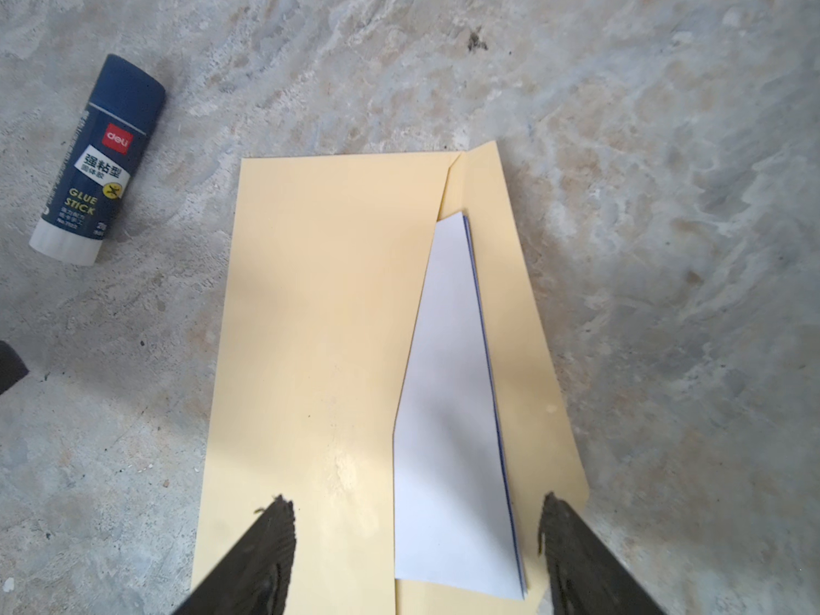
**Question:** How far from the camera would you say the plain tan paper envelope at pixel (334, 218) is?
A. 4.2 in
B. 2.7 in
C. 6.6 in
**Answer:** C. 6.6 in

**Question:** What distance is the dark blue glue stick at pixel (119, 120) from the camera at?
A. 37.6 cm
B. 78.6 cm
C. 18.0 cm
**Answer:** C. 18.0 cm

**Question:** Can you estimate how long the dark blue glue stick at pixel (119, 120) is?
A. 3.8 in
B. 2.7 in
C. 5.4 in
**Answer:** A. 3.8 in

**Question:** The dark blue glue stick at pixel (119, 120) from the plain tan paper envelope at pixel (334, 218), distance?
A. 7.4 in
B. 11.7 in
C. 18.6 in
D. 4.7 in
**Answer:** D. 4.7 in

